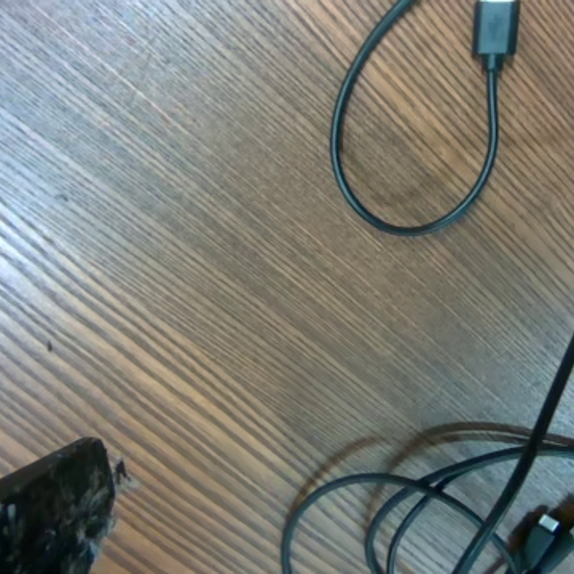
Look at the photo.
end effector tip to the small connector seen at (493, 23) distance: 15.8cm
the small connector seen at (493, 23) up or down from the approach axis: up
